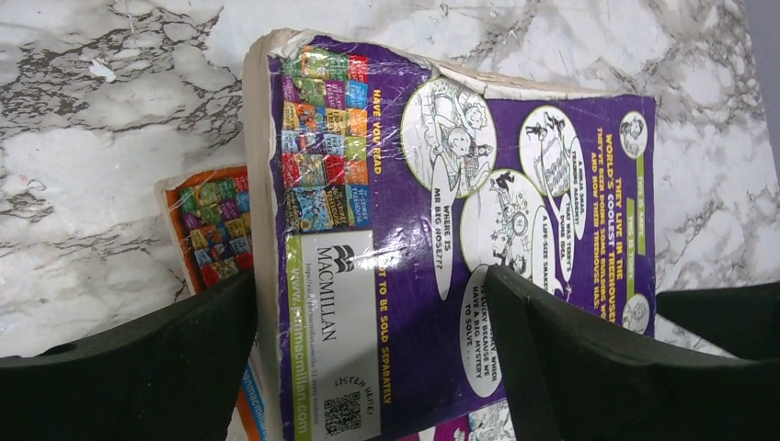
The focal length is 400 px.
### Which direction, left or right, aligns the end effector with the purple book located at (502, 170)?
right

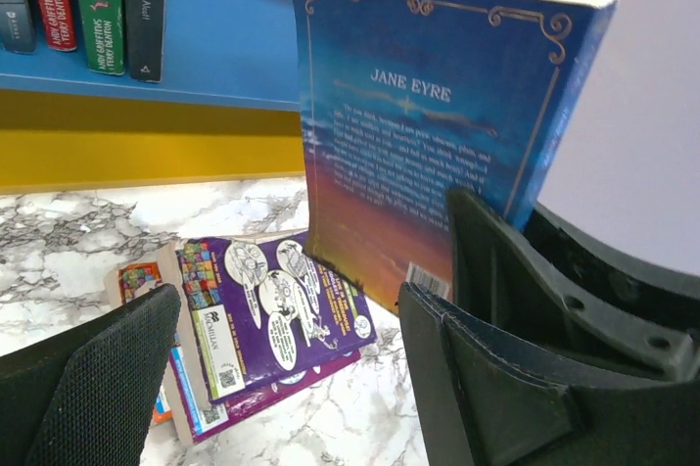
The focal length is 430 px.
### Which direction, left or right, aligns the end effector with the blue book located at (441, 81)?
right

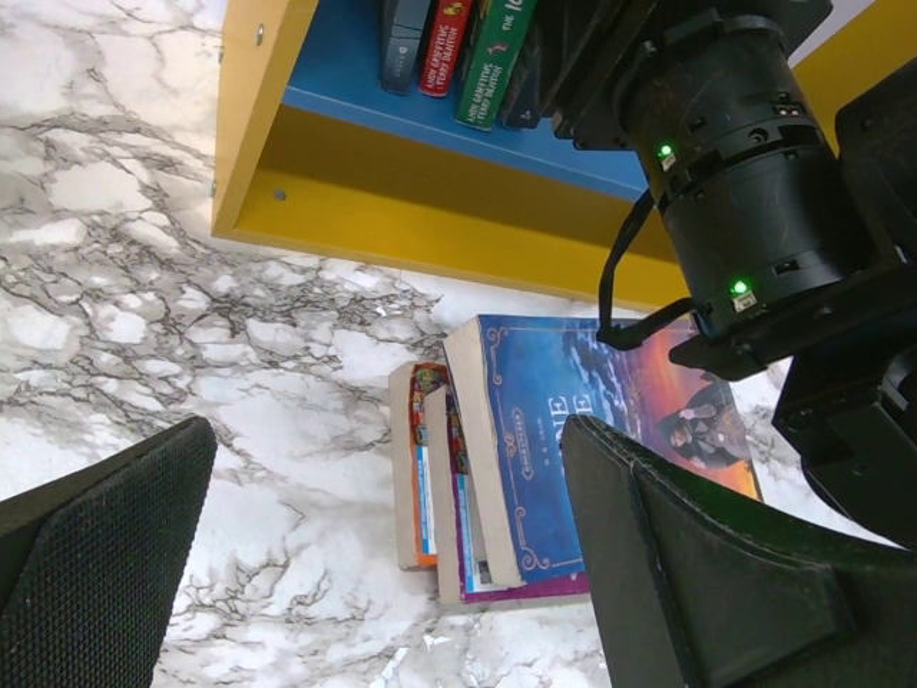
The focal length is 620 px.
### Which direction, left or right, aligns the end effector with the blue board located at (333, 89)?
left

